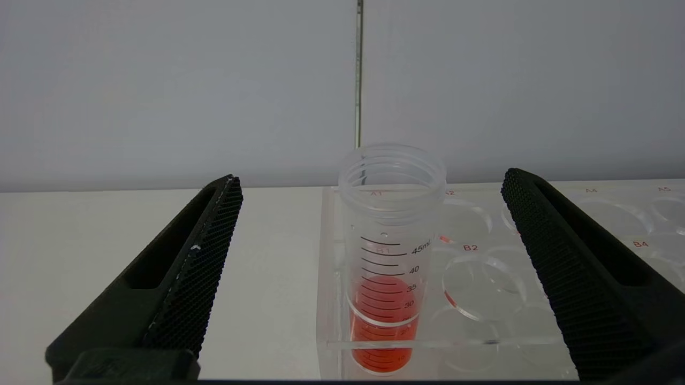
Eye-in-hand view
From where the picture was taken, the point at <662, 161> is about 12 in away.
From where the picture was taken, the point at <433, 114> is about 11 in away.
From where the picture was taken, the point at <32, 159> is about 11 in away.
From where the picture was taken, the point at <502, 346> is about 7 in away.
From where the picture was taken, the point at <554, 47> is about 9 in away.
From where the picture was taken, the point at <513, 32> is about 9 in away.
